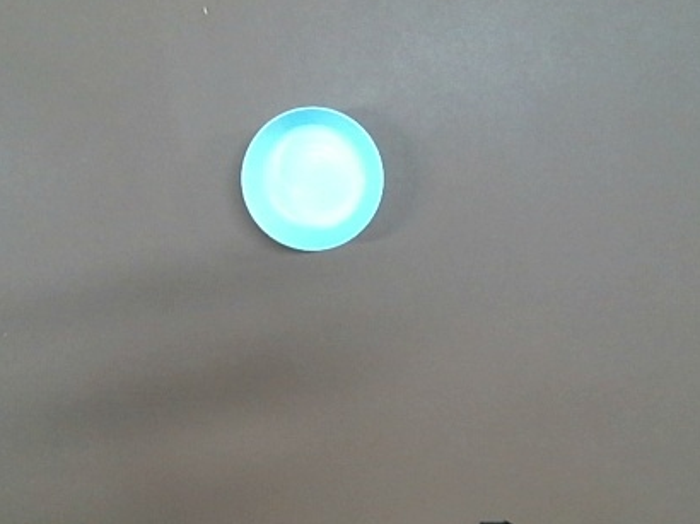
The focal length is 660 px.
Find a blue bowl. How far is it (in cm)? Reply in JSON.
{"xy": [313, 178], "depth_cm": 58.5}
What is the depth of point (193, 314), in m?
0.627
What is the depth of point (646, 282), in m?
0.608
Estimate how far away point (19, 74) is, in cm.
58.5
